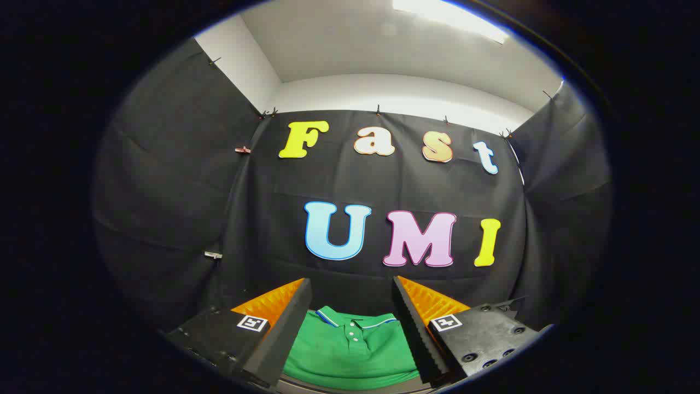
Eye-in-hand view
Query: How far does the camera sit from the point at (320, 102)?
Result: Roughly 127.7 cm
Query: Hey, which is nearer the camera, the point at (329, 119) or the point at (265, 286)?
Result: The point at (265, 286)
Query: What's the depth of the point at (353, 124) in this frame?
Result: Roughly 106.8 cm
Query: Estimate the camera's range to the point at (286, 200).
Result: Roughly 92.7 cm
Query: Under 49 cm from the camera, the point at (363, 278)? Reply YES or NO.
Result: NO
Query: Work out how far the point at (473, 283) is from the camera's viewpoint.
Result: Roughly 70.7 cm
